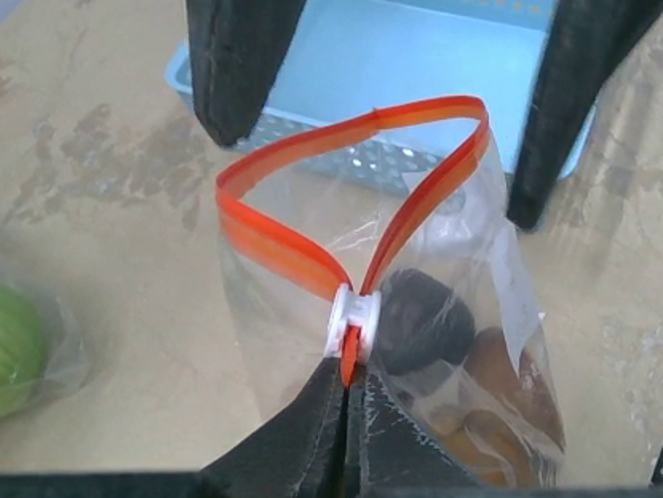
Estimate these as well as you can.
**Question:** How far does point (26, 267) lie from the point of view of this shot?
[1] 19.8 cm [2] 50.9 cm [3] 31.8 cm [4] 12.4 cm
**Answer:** 2

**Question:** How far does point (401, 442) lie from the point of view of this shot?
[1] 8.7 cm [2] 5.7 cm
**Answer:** 1

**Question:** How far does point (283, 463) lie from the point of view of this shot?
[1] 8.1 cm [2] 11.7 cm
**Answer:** 1

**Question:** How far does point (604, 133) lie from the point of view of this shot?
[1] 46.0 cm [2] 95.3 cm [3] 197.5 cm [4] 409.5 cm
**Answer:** 1

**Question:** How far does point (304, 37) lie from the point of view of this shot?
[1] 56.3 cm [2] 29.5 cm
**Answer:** 1

